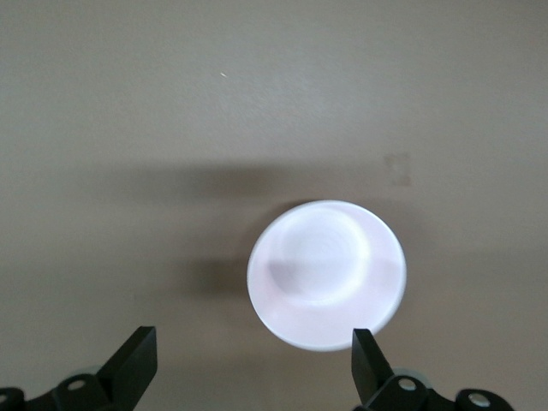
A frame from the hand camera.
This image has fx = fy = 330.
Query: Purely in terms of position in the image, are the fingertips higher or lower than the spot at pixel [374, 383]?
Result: The fingertips are higher in the image.
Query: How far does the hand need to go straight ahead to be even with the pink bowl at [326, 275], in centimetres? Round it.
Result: Estimated 13cm.
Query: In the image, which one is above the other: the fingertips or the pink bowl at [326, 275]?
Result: The pink bowl at [326, 275] appears above the fingertips in the image.
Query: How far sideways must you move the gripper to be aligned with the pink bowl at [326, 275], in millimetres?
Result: 55mm to the right or so.
